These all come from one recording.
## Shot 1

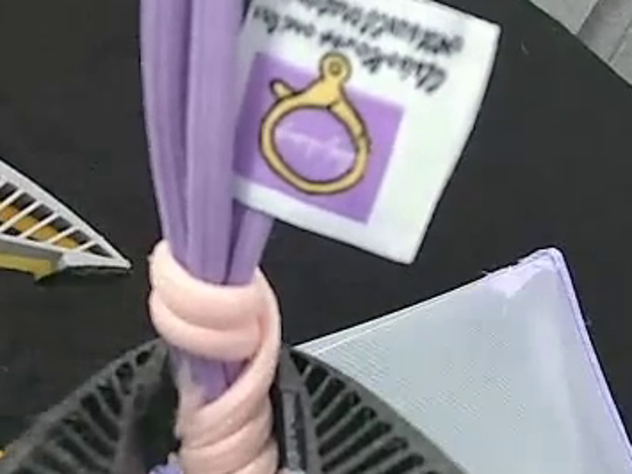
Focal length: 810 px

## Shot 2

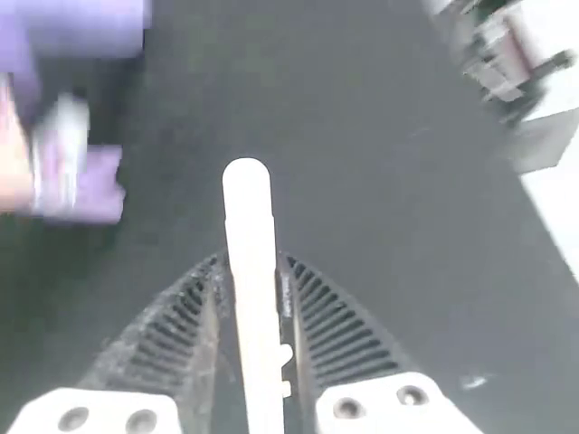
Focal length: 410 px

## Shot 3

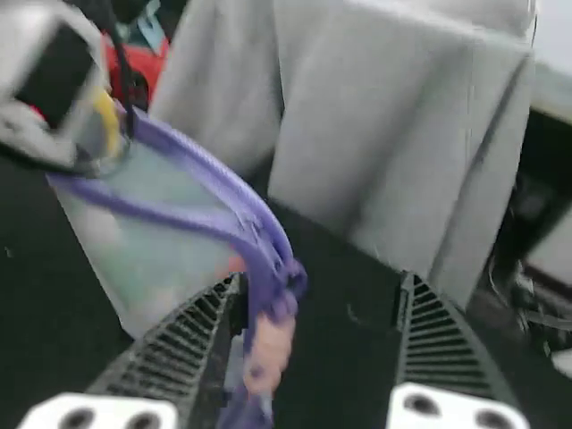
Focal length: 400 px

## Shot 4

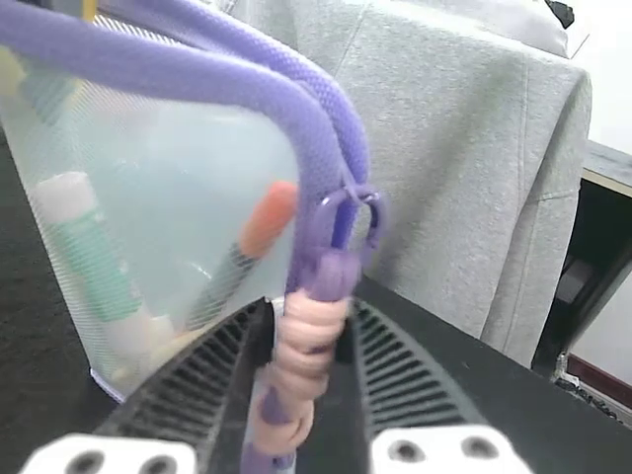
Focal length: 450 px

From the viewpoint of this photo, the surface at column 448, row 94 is forty-five centimetres away.
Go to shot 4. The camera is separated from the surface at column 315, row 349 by eleven centimetres.
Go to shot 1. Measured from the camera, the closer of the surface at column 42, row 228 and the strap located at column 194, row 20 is the strap located at column 194, row 20.
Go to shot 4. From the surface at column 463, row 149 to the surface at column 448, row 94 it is six centimetres.
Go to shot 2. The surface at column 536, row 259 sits thirty-six centimetres from the camera.
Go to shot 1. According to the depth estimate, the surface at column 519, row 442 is thirty centimetres from the camera.
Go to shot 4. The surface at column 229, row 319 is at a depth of twelve centimetres.
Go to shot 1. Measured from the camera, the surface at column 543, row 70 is forty-two centimetres away.
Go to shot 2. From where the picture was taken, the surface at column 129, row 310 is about twenty-two centimetres away.
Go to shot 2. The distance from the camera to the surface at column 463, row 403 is thirty-one centimetres.
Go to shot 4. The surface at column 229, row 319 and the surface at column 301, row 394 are three centimetres apart.
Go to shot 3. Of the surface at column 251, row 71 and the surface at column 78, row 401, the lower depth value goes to the surface at column 78, row 401.
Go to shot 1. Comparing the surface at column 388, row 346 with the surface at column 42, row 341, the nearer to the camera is the surface at column 42, row 341.
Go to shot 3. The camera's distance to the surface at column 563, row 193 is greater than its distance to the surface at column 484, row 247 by sixty-five centimetres.
